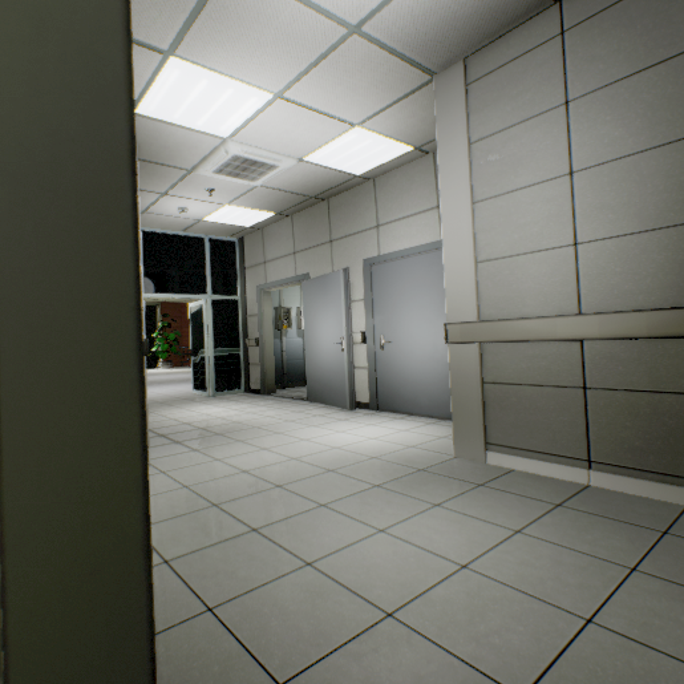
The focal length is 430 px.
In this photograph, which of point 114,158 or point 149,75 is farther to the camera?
point 149,75

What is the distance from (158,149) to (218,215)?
102 inches

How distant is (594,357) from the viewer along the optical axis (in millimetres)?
2956

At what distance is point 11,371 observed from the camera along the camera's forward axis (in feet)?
1.91

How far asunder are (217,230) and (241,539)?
275 inches

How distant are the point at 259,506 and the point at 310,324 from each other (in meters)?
4.46

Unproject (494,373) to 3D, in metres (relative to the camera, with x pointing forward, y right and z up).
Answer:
(3.47, 1.19, -0.25)

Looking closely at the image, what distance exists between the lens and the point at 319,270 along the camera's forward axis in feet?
22.9

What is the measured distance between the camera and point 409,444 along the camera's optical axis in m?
4.21

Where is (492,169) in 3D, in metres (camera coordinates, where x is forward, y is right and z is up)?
(3.40, 1.17, 1.36)

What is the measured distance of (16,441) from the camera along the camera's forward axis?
58 cm

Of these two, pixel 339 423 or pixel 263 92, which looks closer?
pixel 263 92

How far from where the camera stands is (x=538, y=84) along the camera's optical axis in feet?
10.2

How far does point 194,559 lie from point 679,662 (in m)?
1.89

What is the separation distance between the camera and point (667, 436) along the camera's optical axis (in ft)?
8.86

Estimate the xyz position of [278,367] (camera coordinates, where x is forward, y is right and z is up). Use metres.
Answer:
(9.36, -1.44, -0.55)

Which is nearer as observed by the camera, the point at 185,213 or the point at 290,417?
the point at 290,417

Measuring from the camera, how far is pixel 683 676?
1.38 metres

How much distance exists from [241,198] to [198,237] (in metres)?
2.32

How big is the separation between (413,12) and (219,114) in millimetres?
2003

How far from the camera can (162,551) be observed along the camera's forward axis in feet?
7.08

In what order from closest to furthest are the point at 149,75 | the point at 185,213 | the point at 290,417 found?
the point at 149,75, the point at 290,417, the point at 185,213

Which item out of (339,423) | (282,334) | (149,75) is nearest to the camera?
(149,75)
